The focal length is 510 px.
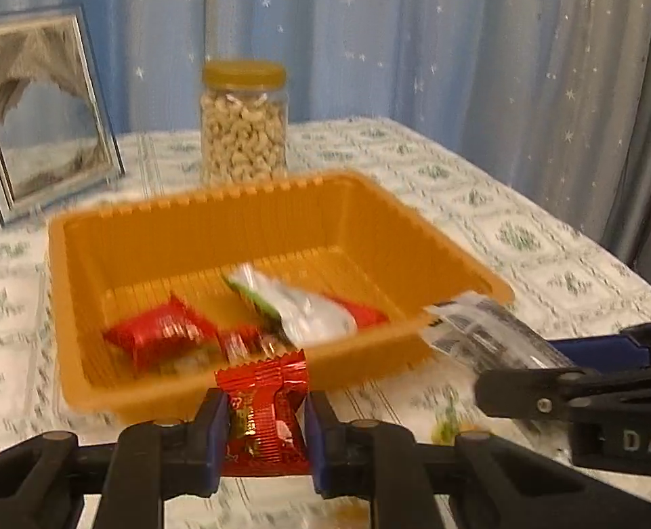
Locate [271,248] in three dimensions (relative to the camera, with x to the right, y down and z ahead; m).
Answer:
(-0.046, -0.013, 0.431)

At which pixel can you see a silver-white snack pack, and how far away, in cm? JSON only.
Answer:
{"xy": [309, 307], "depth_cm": 33.5}

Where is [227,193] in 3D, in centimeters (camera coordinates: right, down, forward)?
(-7.8, -5.8, 40.0)

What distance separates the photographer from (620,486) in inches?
9.89

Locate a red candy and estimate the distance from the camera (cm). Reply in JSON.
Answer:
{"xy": [263, 422], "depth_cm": 14.1}

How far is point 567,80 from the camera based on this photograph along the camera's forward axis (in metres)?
1.126

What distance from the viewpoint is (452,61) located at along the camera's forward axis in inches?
38.08

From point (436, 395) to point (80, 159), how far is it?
1.413 ft

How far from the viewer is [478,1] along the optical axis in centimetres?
90.9

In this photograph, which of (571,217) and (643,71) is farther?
(571,217)

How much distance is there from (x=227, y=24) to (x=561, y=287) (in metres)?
0.617

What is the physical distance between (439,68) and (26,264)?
86.4cm

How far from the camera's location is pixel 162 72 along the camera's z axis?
709mm

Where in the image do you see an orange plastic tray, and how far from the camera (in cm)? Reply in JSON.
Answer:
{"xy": [350, 209], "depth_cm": 44.6}

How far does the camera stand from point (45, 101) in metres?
0.451

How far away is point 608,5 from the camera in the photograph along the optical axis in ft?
3.351

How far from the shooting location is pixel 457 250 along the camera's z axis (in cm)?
35.3

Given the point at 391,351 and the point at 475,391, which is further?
the point at 391,351

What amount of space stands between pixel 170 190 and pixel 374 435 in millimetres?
494

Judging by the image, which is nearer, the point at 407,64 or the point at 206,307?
the point at 206,307
